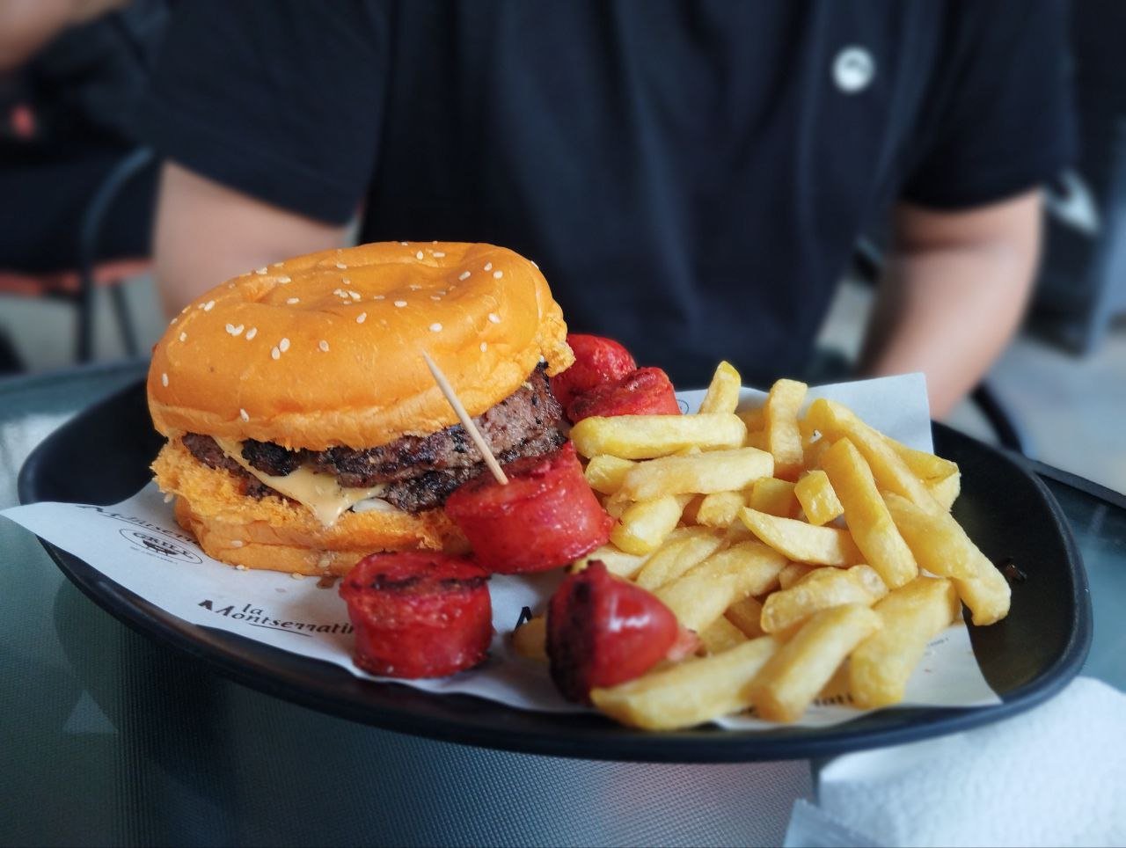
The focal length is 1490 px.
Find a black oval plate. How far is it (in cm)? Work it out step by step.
Position in the image: (390, 706)
Opposite edges: (59, 565), (1084, 651)
Apparent size = √((1084 − 59)² + (651 − 565)²) = 1029 px
Actual size ≈ 26.7 cm
Distance = focal length × actual size / apparent size = 1490 × 26.7 / 1029 = 38.7 cm
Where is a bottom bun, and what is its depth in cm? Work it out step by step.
Position in the image: (288, 522)
Opposite edges: (161, 489), (463, 550)
Apparent size = √((463 − 161)² + (550 − 489)²) = 308 px
Actual size ≈ 9.1 cm
Distance = focal length × actual size / apparent size = 1490 × 9.1 / 308 = 44.0 cm
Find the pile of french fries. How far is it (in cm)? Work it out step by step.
Position in the image: (780, 555)
Opposite edges: (588, 481), (1006, 599)
Apparent size = √((1006 − 588)² + (599 − 481)²) = 434 px
Actual size ≈ 11.8 cm
Distance = focal length × actual size / apparent size = 1490 × 11.8 / 434 = 40.5 cm
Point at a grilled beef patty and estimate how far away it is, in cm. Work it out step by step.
Position in the image: (410, 456)
Opposite edges: (193, 456), (559, 429)
Apparent size = √((559 − 193)² + (456 − 429)²) = 367 px
Actual size ≈ 10.7 cm
Distance = focal length × actual size / apparent size = 1490 × 10.7 / 367 = 43.4 cm
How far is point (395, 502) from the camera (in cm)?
43.9
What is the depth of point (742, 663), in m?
0.365
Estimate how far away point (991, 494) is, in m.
0.466
